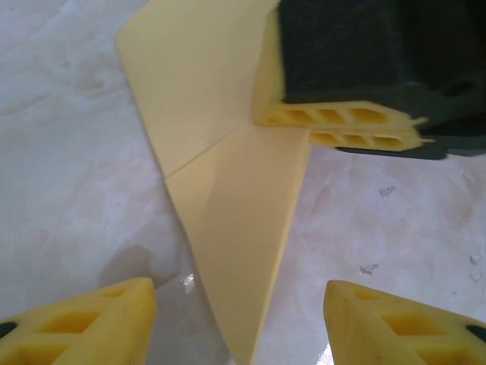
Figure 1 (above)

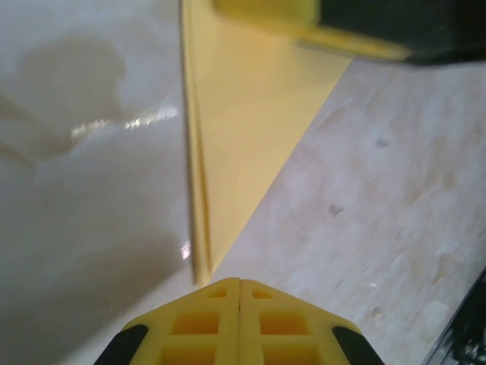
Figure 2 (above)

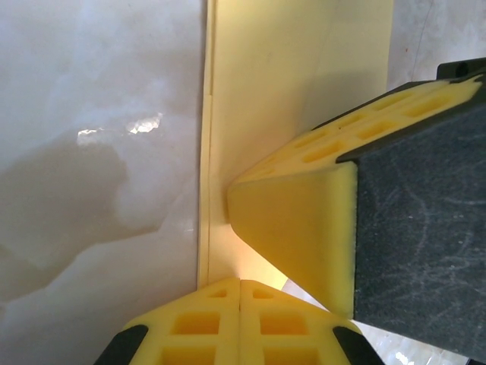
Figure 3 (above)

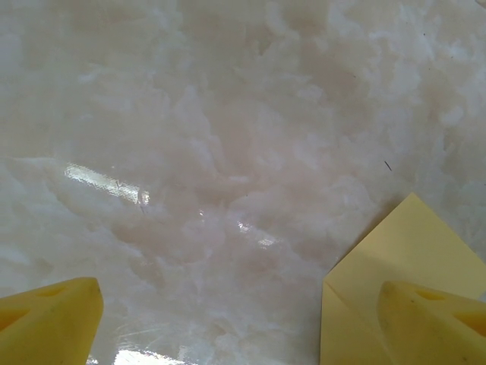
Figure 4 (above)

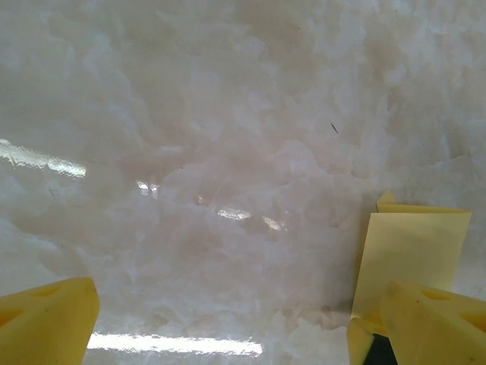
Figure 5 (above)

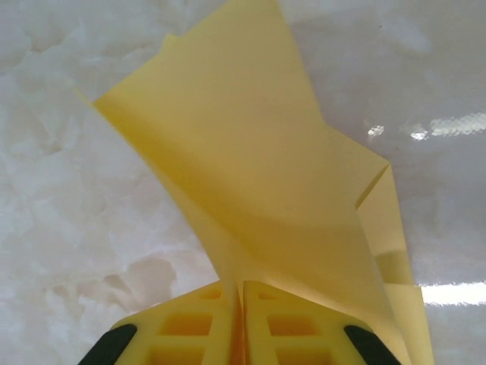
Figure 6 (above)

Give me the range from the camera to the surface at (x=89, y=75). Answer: Roughly 12.5cm
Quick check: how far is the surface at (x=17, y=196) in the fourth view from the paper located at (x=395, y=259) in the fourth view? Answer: Roughly 27.3cm
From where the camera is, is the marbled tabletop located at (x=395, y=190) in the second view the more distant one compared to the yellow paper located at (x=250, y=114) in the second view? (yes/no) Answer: Yes
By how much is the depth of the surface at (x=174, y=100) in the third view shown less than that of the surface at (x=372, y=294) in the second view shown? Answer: 11.9cm
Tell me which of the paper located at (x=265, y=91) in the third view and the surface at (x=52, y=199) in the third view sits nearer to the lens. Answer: The surface at (x=52, y=199) in the third view
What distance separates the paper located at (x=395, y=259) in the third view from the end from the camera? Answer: Roughly 23.8cm
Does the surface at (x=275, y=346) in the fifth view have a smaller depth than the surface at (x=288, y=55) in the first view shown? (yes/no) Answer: No
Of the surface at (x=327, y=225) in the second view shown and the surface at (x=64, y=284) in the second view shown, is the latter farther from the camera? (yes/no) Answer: No
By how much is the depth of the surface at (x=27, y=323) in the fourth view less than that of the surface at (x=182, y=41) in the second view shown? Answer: 2.9cm
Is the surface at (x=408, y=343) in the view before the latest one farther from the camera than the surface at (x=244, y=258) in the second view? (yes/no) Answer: No
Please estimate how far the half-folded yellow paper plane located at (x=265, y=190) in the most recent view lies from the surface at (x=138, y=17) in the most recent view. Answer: Roughly 8.3cm
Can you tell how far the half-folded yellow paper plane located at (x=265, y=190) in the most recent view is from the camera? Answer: Roughly 11.5cm
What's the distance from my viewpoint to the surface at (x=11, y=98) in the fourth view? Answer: Roughly 18.1cm
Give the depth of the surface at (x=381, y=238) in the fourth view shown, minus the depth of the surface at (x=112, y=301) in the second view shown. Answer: 14.5cm
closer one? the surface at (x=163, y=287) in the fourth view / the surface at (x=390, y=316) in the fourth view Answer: The surface at (x=390, y=316) in the fourth view
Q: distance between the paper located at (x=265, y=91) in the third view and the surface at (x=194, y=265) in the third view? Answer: Roughly 5.7cm
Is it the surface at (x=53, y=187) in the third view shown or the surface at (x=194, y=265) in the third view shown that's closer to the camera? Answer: The surface at (x=53, y=187) in the third view shown
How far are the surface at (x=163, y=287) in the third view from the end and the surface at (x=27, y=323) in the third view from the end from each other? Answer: Roughly 14.2cm
